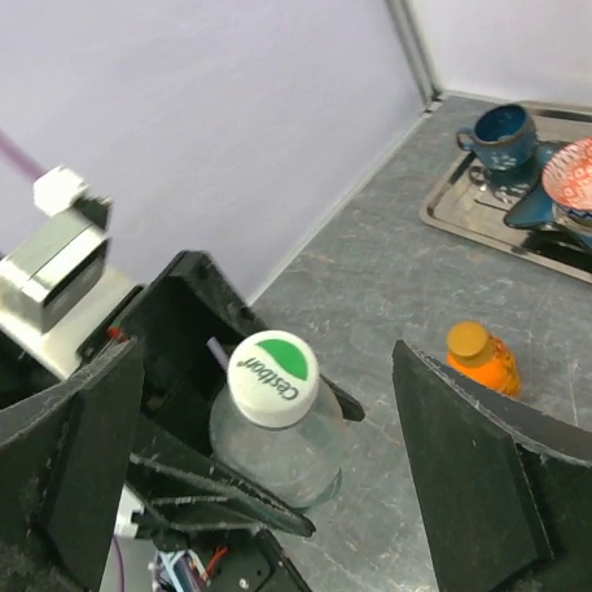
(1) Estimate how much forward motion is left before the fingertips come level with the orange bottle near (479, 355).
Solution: 17.8 centimetres from the fingertips.
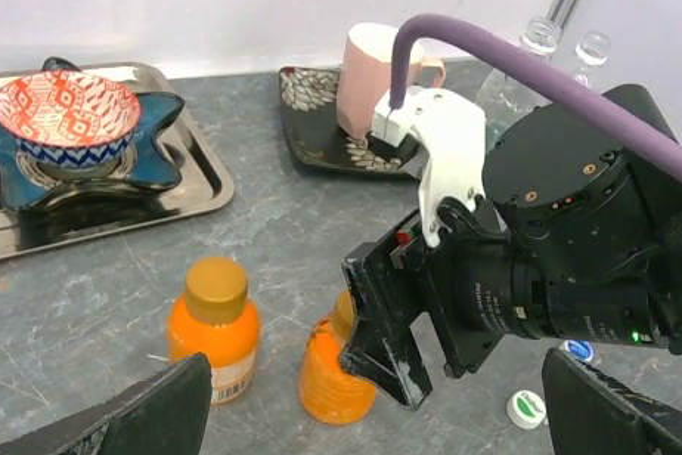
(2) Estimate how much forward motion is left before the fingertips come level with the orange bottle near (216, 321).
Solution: 14.5 centimetres from the fingertips.
